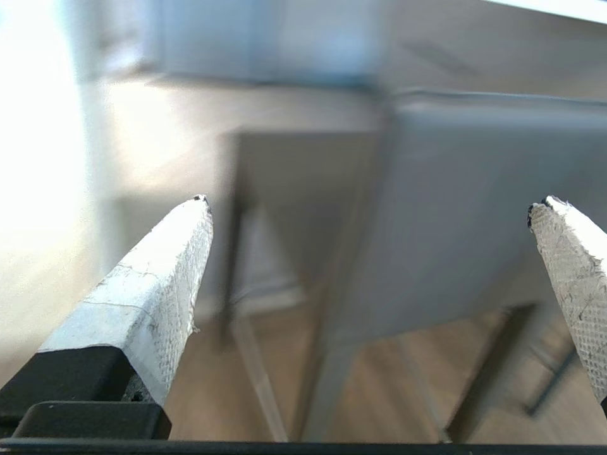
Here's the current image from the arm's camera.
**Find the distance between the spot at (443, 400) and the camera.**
97.8 centimeters

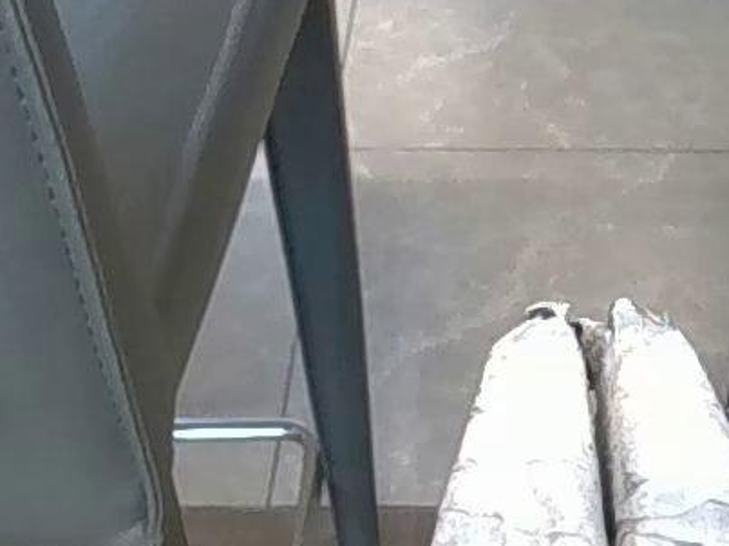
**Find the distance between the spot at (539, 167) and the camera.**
141.5 centimeters

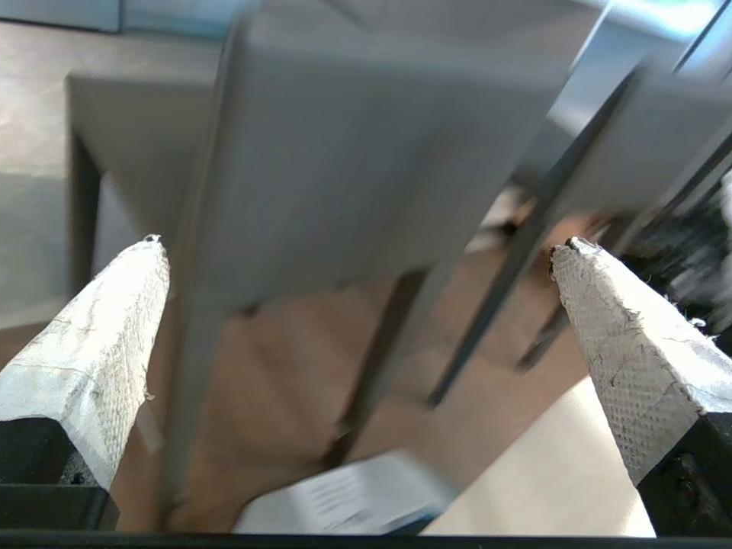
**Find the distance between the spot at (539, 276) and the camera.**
179.6 centimeters

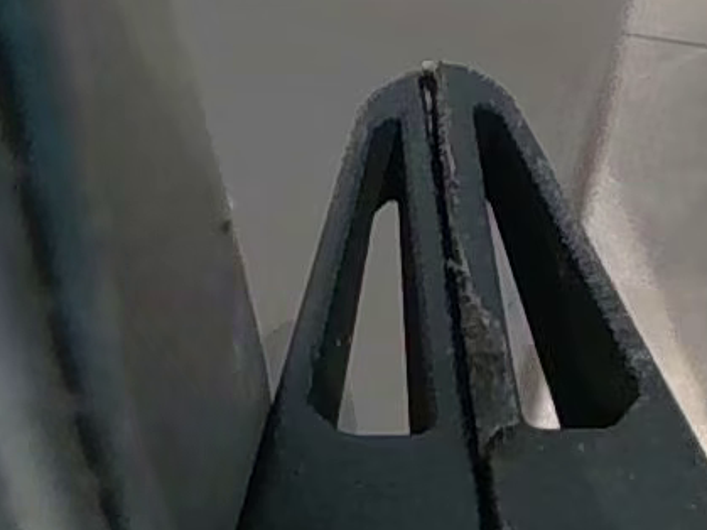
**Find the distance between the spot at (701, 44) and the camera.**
115.1 centimeters

